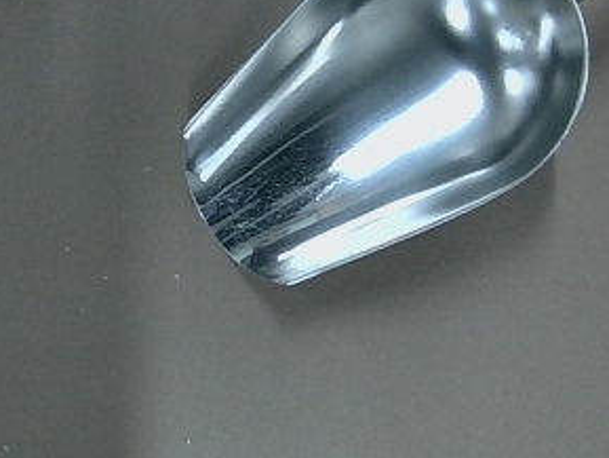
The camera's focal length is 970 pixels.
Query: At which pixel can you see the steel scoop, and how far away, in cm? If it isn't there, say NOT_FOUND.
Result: (395, 108), 34.6 cm
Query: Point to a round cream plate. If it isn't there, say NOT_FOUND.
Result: NOT_FOUND
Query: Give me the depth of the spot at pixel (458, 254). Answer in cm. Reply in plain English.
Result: 37.0 cm, roughly.
